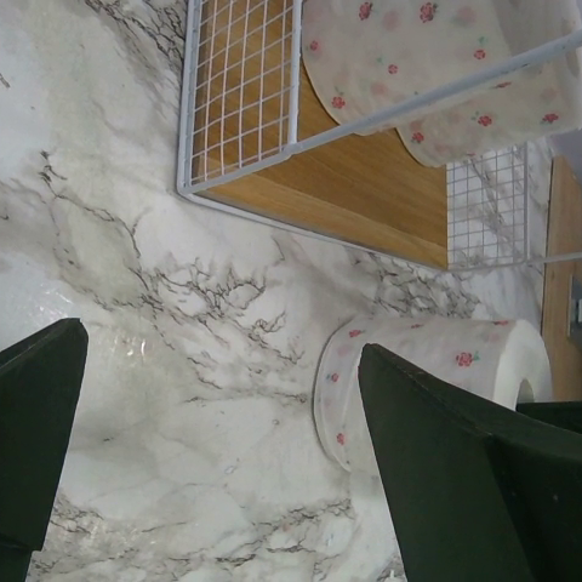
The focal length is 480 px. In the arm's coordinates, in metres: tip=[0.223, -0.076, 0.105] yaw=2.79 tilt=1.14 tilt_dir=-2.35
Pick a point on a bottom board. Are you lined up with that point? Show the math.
Bottom board: at (369, 194)
Where the gripper would land, going straight down: (86, 352)
Offset right in the picture: about 0.212 m
Offset up in the picture: about 0.115 m
Picture right, in the arm's axes = (cos(yaw), sin(yaw)) = (cos(2.79), sin(2.79)) = (-0.939, 0.344)
Picture up, in the arm's axes = (-sin(yaw), cos(yaw)) = (-0.344, -0.939)
Move = offset right * picture right + offset up * picture up = 0.212 * (-0.939, 0.344) + 0.115 * (-0.344, -0.939) = (-0.239, -0.035) m
Target = tip + move = (0.223, -0.076) + (-0.239, -0.035) = (-0.016, -0.111) m
Length of the move = sqrt((-0.239)^2 + (-0.035)^2) = 0.242 m
Lined up (within 0.02 m)? 0.242 >= 0.02, so no
